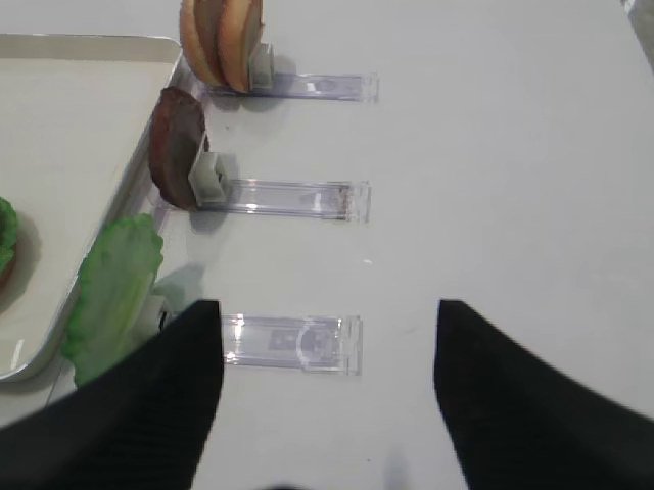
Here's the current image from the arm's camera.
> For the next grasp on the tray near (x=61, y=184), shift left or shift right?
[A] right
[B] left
B
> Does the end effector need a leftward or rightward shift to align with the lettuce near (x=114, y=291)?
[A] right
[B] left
B
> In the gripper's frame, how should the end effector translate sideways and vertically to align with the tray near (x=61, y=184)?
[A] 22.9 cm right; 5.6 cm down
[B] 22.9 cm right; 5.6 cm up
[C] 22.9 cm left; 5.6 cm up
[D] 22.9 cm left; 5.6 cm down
D
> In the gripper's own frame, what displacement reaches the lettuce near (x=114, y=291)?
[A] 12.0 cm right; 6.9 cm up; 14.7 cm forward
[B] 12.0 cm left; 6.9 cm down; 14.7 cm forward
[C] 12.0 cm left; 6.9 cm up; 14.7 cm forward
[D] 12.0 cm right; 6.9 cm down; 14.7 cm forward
B
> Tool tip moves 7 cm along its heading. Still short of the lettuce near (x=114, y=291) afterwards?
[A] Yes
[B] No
A
